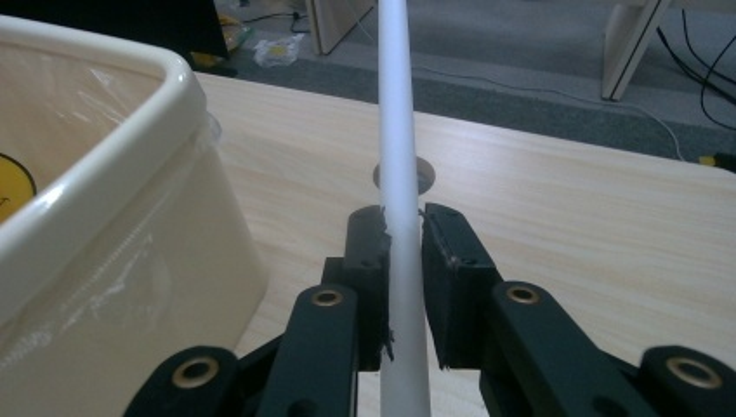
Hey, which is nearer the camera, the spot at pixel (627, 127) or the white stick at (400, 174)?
the white stick at (400, 174)
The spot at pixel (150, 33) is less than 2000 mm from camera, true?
yes
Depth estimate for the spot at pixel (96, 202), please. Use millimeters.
112 mm
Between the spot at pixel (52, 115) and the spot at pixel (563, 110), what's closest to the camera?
the spot at pixel (52, 115)
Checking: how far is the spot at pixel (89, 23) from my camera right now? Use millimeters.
1224 mm
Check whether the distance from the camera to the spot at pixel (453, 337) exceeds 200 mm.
no
